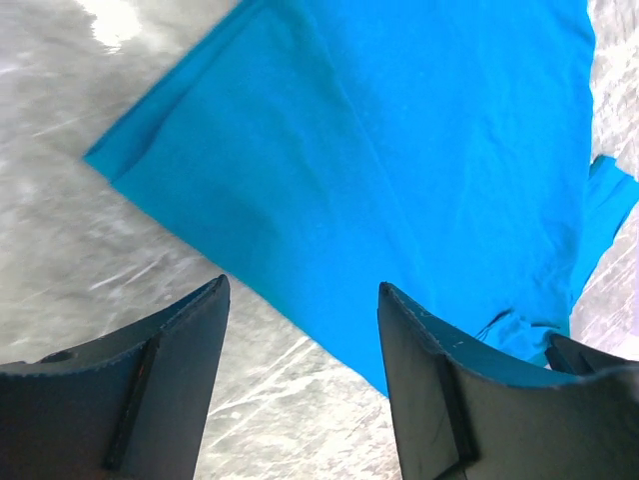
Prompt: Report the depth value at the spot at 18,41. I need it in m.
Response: 0.144

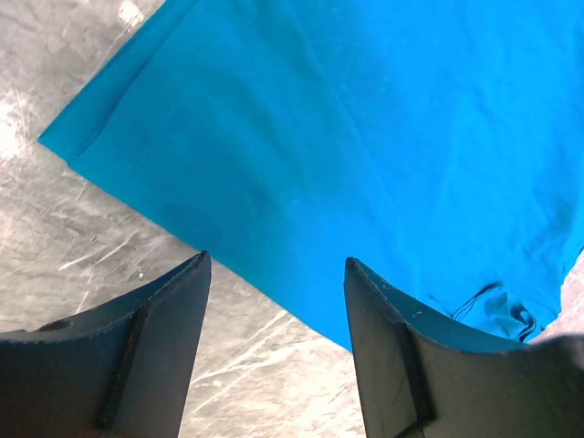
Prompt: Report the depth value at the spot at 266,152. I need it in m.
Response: 0.199

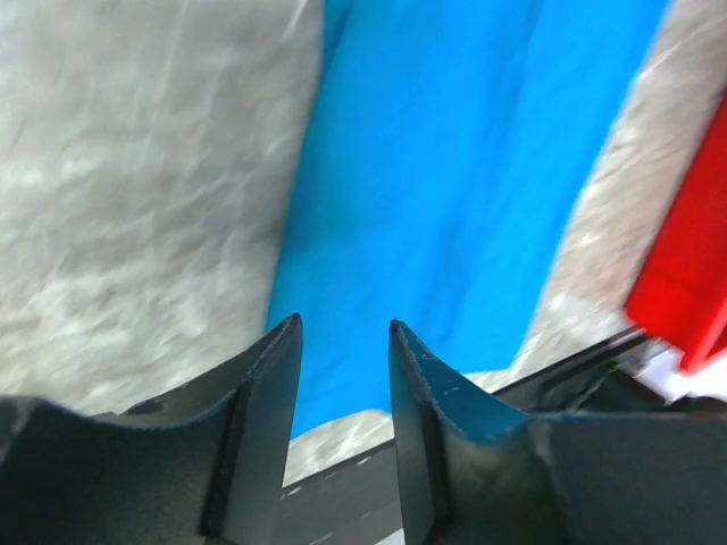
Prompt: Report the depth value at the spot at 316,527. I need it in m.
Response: 0.310

